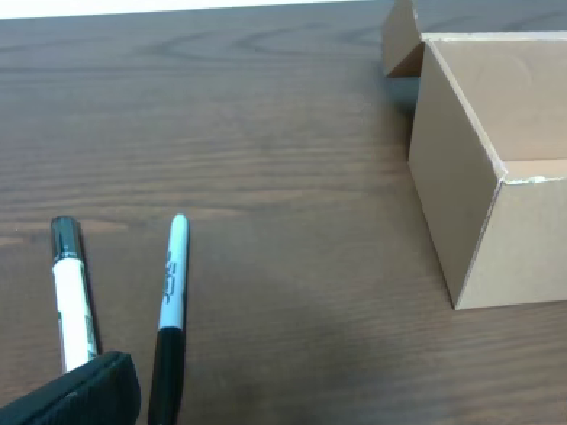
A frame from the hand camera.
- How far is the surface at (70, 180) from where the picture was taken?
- 36.0 cm.
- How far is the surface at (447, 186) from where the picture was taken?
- 26.0 cm.
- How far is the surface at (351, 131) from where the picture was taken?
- 38.8 cm.
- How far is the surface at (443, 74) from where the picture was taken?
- 25.9 cm.
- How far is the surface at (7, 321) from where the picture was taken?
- 27.6 cm.
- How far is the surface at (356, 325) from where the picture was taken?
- 25.7 cm.
